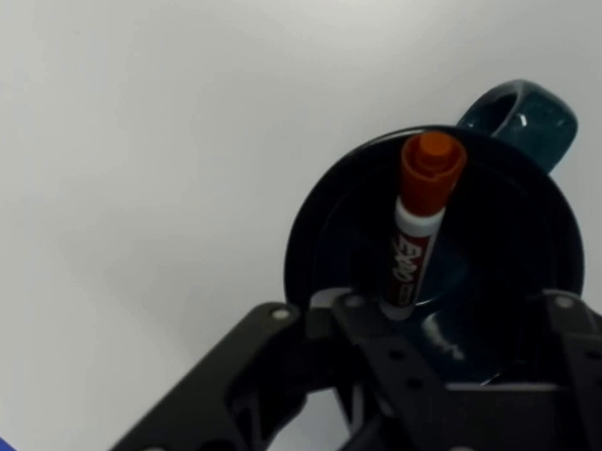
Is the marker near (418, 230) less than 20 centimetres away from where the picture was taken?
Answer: yes
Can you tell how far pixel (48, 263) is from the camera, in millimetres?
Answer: 259 millimetres from the camera.
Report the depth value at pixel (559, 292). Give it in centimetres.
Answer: It's about 12.5 centimetres away.
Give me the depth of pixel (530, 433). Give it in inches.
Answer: Around 3.2 inches.
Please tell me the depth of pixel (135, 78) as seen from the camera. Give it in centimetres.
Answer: Roughly 24.0 centimetres from the viewpoint.
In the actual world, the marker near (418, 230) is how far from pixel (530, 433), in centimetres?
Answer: Approximately 8.6 centimetres.
